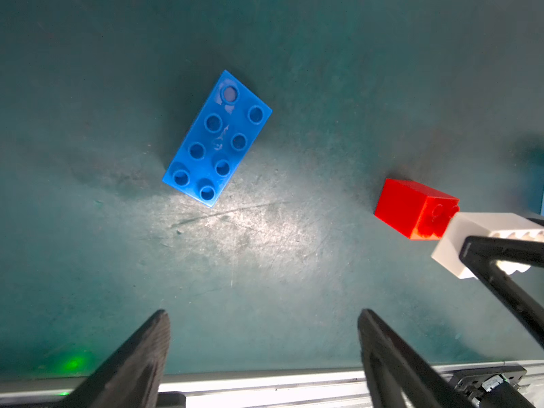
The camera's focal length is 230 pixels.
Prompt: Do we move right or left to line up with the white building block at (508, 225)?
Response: Right.

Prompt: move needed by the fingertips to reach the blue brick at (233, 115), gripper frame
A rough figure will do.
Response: Left 2 cm, then up 7 cm, then forward 6 cm.

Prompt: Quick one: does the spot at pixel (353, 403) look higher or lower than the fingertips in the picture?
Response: Lower.

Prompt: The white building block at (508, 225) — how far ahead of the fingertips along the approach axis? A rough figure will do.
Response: 5 cm.

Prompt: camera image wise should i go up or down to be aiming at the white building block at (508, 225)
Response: Up.

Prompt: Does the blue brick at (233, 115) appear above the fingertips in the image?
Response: Yes.

